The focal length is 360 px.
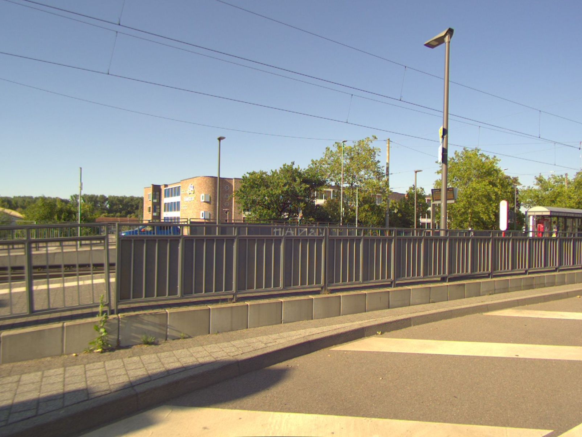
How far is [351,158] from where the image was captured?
42.8 m

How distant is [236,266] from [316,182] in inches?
1361

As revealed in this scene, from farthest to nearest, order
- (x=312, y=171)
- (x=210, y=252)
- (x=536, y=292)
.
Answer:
(x=312, y=171)
(x=536, y=292)
(x=210, y=252)

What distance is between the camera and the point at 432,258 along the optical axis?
21.7 feet

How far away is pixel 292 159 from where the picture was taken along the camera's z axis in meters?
37.6

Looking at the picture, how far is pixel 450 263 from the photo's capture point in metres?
6.94

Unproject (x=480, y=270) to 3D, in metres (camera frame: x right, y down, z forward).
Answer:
(3.87, 1.02, 7.42)

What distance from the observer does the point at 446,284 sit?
263 inches

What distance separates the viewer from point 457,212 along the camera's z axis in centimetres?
5495

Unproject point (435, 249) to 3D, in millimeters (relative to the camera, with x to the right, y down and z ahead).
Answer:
(2667, 549, 6664)

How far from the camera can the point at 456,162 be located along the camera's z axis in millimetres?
49615

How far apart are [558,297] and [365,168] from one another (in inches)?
1260

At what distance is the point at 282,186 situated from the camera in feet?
113

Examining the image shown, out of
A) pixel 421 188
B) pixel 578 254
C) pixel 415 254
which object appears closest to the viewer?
pixel 415 254

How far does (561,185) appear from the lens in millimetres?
63076

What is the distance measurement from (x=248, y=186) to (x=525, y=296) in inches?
1171

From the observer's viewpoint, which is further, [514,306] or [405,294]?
[514,306]

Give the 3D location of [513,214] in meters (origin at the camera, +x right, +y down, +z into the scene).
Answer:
(36.88, -0.58, 60.38)

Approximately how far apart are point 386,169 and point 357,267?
39.3 metres

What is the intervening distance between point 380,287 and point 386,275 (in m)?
0.23

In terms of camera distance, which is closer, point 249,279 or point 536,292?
point 249,279

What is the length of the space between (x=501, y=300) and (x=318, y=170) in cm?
3380

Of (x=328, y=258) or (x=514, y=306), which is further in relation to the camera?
(x=514, y=306)
